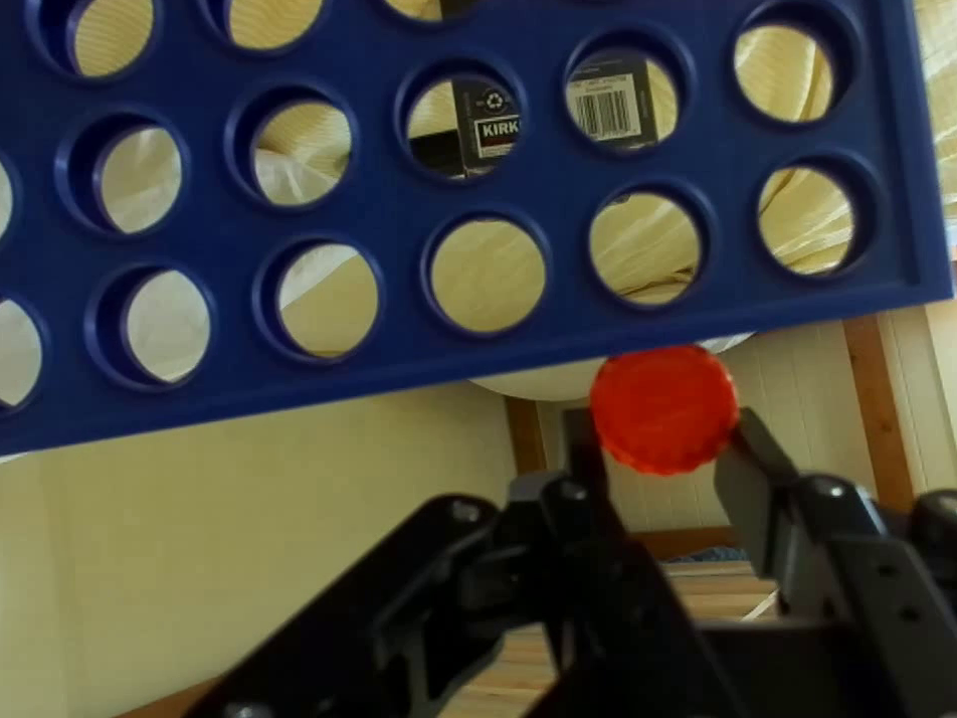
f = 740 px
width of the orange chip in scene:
1.2 inches
